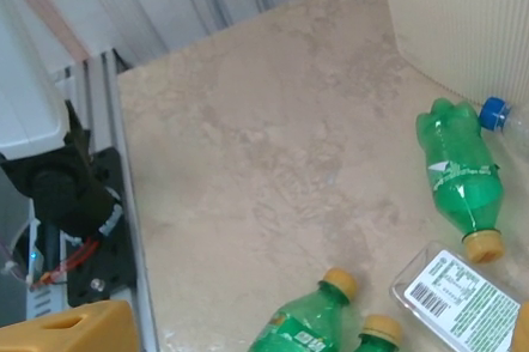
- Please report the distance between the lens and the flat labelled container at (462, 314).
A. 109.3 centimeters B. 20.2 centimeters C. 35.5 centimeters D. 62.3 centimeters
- C
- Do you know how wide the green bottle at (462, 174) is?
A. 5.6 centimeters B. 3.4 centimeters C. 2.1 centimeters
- A
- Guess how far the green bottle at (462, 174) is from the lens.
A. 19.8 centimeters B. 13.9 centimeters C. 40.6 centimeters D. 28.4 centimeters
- C
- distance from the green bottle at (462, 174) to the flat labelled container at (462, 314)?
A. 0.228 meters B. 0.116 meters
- B
